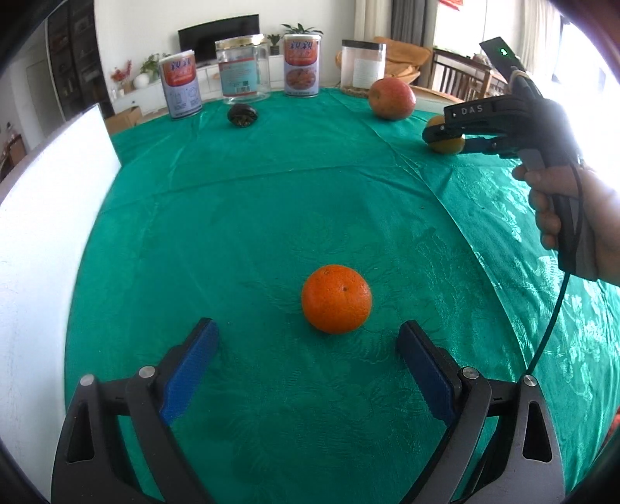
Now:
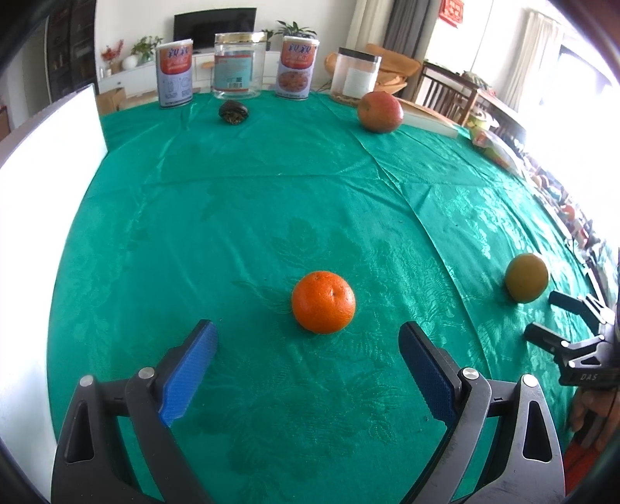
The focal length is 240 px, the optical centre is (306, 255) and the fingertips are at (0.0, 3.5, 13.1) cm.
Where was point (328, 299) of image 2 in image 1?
[339, 295]
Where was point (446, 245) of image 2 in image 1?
[473, 230]
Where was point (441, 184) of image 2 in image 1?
[463, 166]
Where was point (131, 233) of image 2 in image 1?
[143, 242]
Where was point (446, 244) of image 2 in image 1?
[473, 228]
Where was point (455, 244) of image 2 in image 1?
[482, 228]
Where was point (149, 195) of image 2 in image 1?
[161, 203]
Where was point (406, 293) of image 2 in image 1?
[431, 284]
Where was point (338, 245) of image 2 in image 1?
[354, 237]
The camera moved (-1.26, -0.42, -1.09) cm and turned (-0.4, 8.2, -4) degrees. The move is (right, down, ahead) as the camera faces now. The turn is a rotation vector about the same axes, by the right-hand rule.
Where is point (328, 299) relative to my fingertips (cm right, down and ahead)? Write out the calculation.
In image 1: (339, 295)
Lens distortion: small
With the camera's turn undone = (339, 295) rotated by (0.4, -8.2, 4) degrees = (302, 294)
Disparity in x = 302 - 328 = -26 px
Pixels from centre = 302 - 306 = -4 px
Depth = (focal length * move right - pixels from centre * move ahead) / disparity = (240 * (-1.26) - (-4) * (-1.09)) / (-26) = (-302.4 - 4.36) / (-26) = -306.76 / (-26) = 11.8 cm
Right of the camera = (x - centre x) * depth / focal length = (328 - 306) * 11.8 / 240 = 1.1 cm
Down from the camera = (y - centre y) * depth / focal length = (299 - 255) * 11.8 / 240 = 2.2 cm
From the fingertips = (right, down, depth) - fingertips = (1.1, 2.2, 11.8) - (0.0, 3.5, 13.1) = (1.1, -1.3, -1.3) cm
Between the fingers? maybe
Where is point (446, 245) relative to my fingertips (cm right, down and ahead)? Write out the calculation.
In image 1: (473, 230)
Lens distortion: too large to triangulate
Depth ≈ 18.8 cm
Right of the camera ≈ 12.5 cm
Down from the camera ≈ -0.9 cm
From the fingertips = (right, down, depth) - fingertips = (12.5, -0.9, 18.8) - (0.0, 3.5, 13.1) = (12.5, -4.4, 5.7) cm
Between the fingers? no
